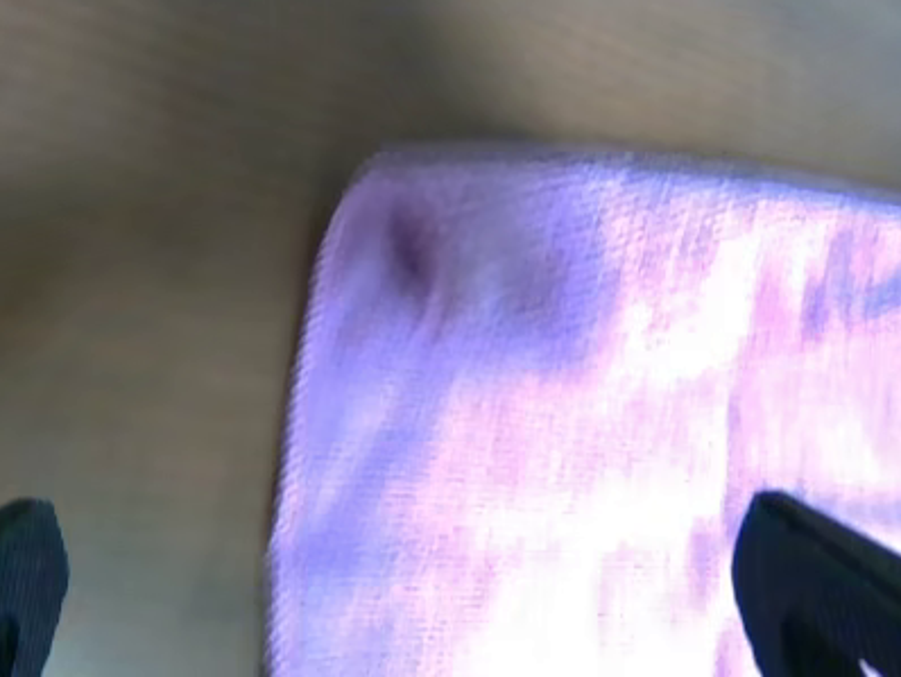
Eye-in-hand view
How should I move, left or right, to get my gripper in line with the purple cloth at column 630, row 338? right
Work out how far the purple cloth is from the camera's viewpoint. (Unit: mm) roughly 218 mm
